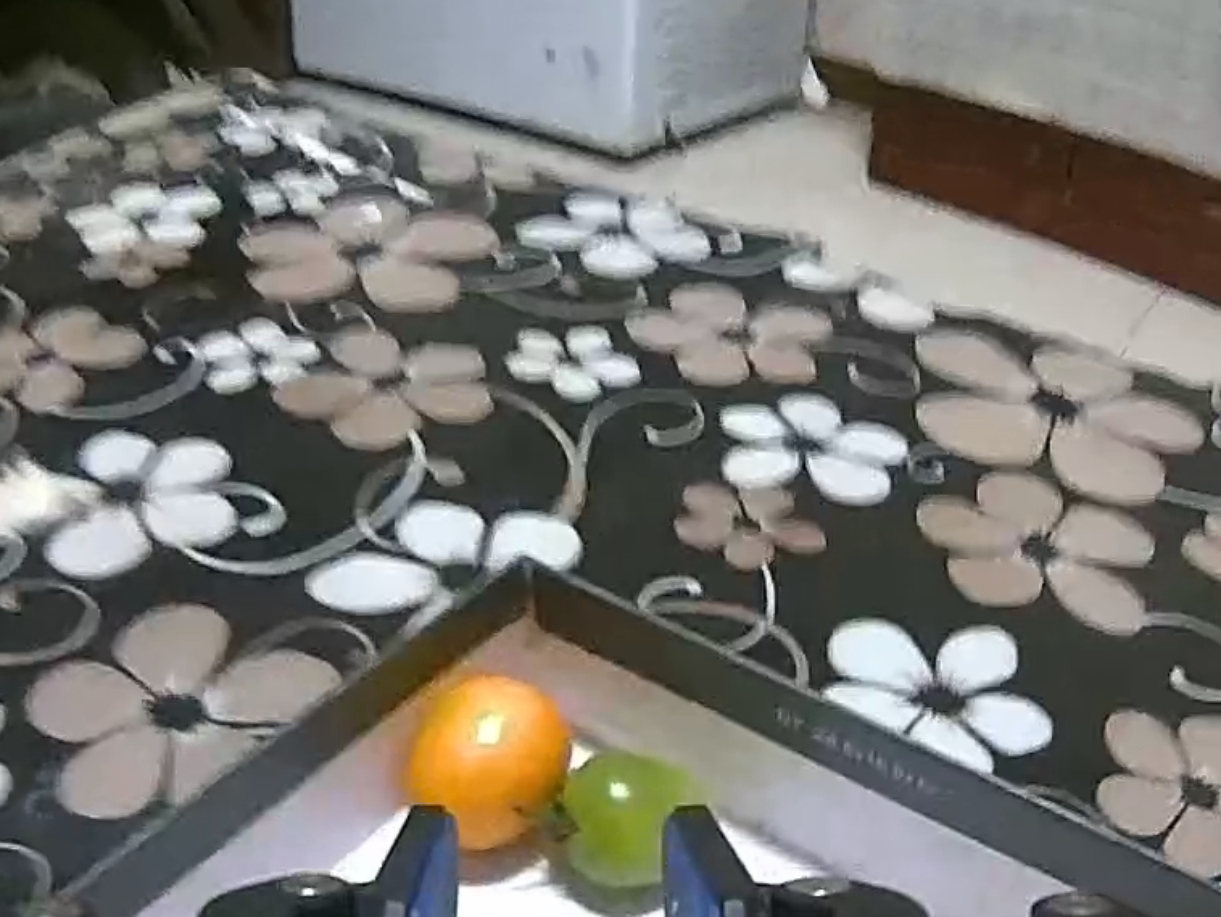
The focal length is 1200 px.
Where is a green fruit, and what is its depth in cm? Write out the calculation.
Location: (620, 800)
Edges: (587, 879), (650, 757)
Span in the image = √((650 - 587)² + (879 - 757)²) = 137 px
Actual span ≈ 2.6 cm
Depth = focal length · actual span / span in the image = 1200 · 2.6 / 137 = 22.8 cm
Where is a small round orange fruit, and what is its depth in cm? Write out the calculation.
Location: (496, 748)
Edges: (429, 701), (543, 808)
Span in the image = √((543 - 429)² + (808 - 701)²) = 156 px
Actual span ≈ 3.0 cm
Depth = focal length · actual span / span in the image = 1200 · 3.0 / 156 = 23.1 cm
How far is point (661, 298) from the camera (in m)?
0.44
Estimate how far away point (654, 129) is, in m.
1.83
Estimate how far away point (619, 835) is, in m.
0.22
